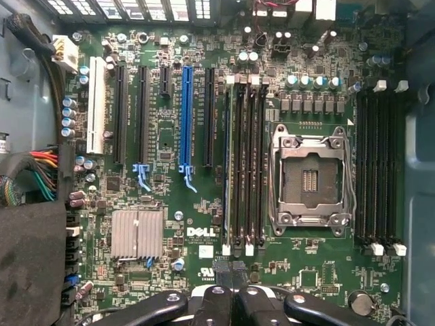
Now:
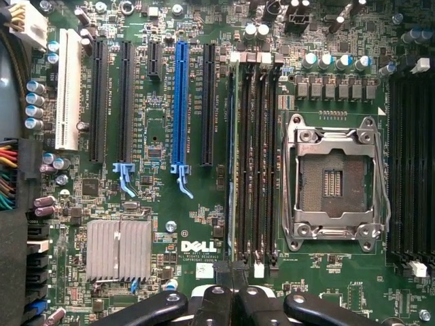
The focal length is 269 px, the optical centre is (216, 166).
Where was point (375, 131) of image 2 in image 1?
[345, 138]
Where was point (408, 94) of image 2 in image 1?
[372, 108]
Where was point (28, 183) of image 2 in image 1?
[65, 180]
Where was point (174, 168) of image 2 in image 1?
[181, 168]
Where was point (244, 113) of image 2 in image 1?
[238, 124]
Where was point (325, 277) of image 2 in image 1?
[304, 257]
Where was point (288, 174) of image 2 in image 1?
[273, 173]
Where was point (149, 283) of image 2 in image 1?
[160, 261]
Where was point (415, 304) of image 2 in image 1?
[377, 279]
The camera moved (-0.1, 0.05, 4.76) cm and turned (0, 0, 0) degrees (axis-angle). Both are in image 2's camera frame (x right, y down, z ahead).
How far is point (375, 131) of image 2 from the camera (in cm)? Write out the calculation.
Same point in image 1: (345, 138)
Lens distortion: small
Corrected for the turn = (345, 138) rotated by (0, 0, 0) degrees = (345, 138)
Parallax in x = 345 - 375 = -30 px
Pixels from centre = 345 - 216 = 129 px
Depth = (focal length · move right - pixels from centre · move ahead) / parallax = (269 · (-0.1) - 129 · 4.76) / (-30) = (-26.9 - 614.04) / (-30) = -640.94 / (-30) = 21.4 cm
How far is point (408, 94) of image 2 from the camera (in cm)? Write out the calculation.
Same point in image 1: (372, 108)
Lens distortion: small
Corrected for the turn = (372, 108) rotated by (0, 0, 0) degrees = (372, 108)
Parallax in x = 372 - 408 = -36 px
Pixels from centre = 372 - 216 = 156 px
Depth = (focal length · move right - pixels from centre · move ahead) / parallax = (269 · (-0.1) - 156 · 4.76) / (-36) = (-26.9 - 742.56) / (-36) = -769.46 / (-36) = 21.4 cm
